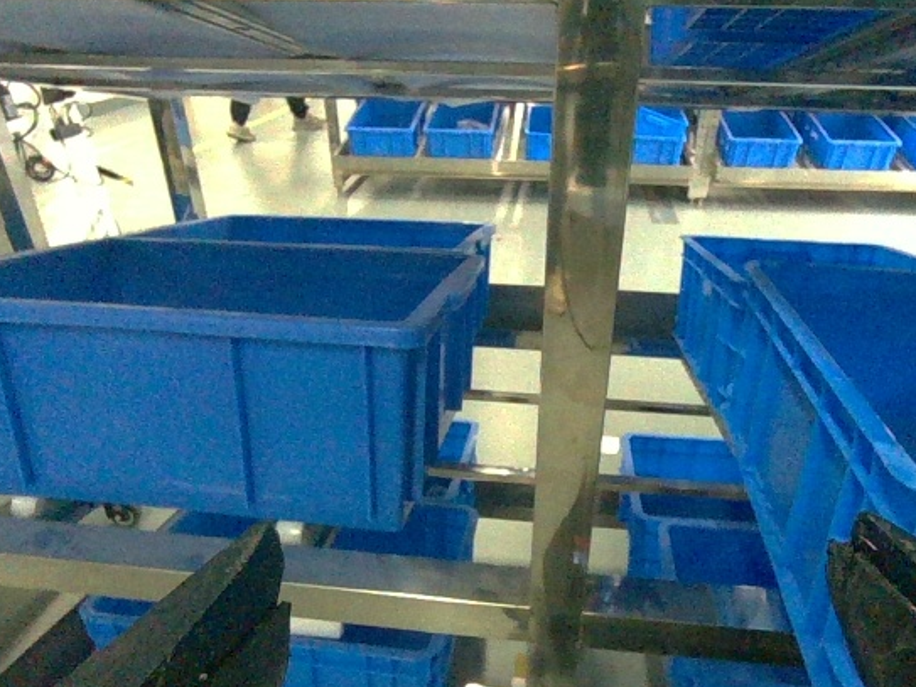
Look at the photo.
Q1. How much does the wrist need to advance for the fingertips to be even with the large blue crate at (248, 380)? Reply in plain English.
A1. 35.7 centimetres from the fingertips.

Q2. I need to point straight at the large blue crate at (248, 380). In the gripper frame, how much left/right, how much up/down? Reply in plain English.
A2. Aligning the claw with the large blue crate at (248, 380) in the tool frame takes 19.5 centimetres left and 18.6 centimetres down.

